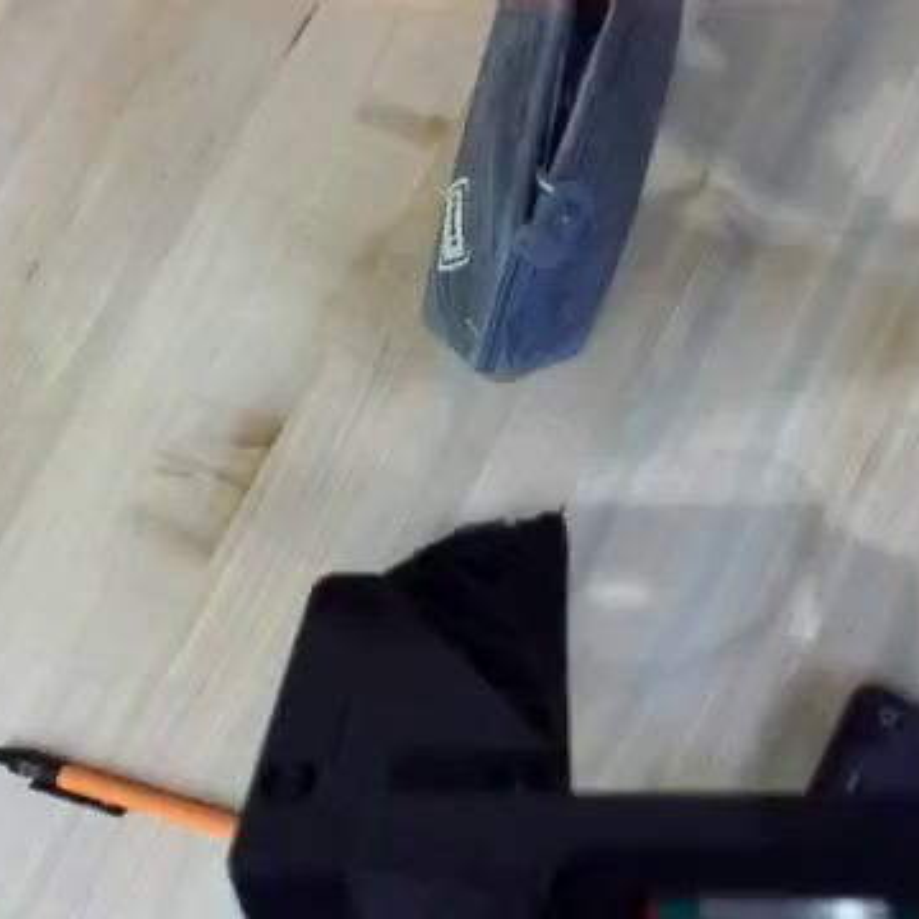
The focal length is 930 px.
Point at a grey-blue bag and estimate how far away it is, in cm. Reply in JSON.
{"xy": [545, 187], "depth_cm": 34.7}
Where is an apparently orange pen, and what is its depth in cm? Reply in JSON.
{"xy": [62, 779], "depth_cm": 41.2}
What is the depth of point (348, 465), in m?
0.431
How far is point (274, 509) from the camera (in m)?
0.429
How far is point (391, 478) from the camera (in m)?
0.430
